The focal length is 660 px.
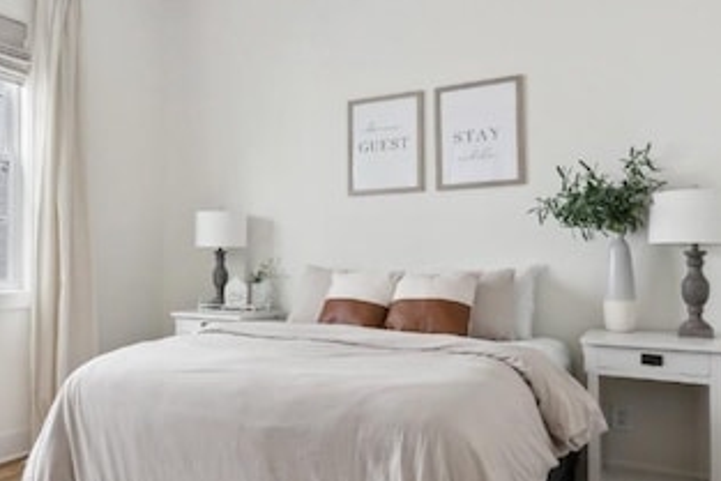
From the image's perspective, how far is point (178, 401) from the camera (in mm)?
1937

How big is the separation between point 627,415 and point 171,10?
11.7 feet

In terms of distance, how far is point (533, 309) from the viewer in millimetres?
3317

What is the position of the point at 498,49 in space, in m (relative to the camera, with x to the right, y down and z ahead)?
(0.65, -0.95, 3.51)

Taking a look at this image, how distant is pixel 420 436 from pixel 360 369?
0.46m

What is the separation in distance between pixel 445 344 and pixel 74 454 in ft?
4.48

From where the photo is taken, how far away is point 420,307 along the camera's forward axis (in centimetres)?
305

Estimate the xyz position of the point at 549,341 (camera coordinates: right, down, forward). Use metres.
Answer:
(0.79, 0.45, 3.11)

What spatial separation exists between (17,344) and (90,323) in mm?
407

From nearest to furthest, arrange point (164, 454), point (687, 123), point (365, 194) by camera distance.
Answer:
1. point (164, 454)
2. point (687, 123)
3. point (365, 194)

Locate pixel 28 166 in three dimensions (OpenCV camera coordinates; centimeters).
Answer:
(-178, -40, 331)

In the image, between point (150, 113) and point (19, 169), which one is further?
point (150, 113)

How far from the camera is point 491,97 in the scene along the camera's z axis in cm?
350

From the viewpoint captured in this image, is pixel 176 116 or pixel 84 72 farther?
pixel 176 116

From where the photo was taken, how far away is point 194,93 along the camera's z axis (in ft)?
14.0

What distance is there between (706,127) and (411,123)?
1.30 meters

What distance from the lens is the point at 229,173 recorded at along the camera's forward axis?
414 cm

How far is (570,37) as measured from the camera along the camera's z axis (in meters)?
3.37

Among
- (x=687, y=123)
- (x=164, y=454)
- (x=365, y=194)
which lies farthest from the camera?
(x=365, y=194)

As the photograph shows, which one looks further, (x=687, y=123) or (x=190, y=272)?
(x=190, y=272)

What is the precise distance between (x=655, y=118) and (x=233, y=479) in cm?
244

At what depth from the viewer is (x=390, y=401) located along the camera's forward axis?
69.5 inches

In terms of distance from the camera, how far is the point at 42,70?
333cm
